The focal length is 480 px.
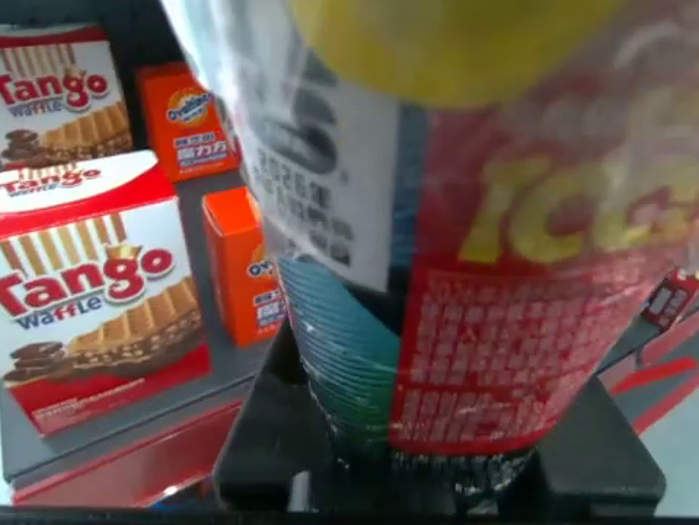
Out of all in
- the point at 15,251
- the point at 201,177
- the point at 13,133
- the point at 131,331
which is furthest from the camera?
the point at 201,177

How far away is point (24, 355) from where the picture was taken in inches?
9.05

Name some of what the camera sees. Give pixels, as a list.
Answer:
- chips can [501,261]

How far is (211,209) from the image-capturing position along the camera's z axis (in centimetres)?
27.9

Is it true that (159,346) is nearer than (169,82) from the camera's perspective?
Yes

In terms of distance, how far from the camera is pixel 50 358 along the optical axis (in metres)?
0.24

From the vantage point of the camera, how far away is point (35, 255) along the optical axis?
0.672ft

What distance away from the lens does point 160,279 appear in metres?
0.25

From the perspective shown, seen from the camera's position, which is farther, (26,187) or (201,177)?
(201,177)

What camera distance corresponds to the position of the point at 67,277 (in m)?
0.22

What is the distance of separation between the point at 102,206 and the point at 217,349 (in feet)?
0.47

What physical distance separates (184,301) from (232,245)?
40 mm

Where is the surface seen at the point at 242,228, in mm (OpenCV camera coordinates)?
(-59, -19, 272)

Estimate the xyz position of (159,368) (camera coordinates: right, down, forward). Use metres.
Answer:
(-0.112, 0.063, 0.289)

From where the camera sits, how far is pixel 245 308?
12.16 inches

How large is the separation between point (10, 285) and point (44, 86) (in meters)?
0.22

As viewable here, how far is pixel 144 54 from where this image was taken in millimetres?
426

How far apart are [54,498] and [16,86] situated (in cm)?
27.7
